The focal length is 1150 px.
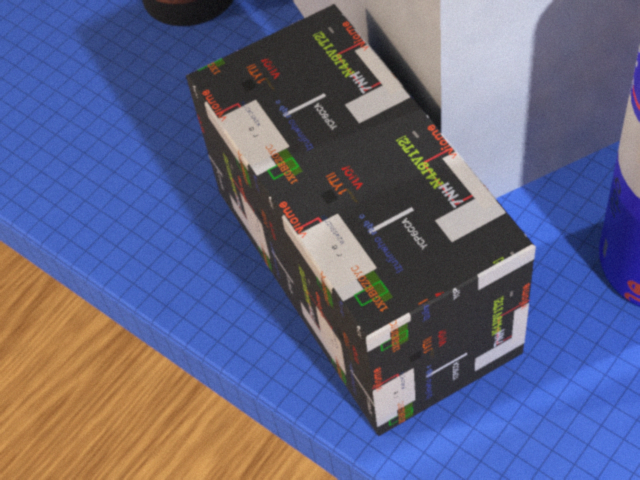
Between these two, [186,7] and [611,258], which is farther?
[186,7]

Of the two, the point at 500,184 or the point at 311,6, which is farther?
the point at 311,6

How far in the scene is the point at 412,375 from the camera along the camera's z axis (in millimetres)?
391

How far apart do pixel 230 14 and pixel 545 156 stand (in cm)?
16.9

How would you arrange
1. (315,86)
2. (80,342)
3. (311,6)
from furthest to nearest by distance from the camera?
(80,342) > (311,6) > (315,86)

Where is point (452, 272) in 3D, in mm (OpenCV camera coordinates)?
(42, 10, 363)

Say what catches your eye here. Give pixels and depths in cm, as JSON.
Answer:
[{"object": "box", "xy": [365, 216], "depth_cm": 37.8}]

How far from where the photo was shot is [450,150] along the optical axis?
15.31 inches

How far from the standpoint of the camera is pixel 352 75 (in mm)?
411

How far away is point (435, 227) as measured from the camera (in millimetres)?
373

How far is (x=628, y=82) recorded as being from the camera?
0.446 metres

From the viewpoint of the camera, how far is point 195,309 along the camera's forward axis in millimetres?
453

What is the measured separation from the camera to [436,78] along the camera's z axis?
39.5 cm

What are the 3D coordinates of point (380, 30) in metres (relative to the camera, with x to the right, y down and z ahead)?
(0.023, -0.078, 0.431)

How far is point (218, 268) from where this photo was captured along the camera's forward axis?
1.517 feet

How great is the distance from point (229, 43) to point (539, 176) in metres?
0.157

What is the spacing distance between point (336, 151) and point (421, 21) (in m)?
0.052

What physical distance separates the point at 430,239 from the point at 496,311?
0.126 feet
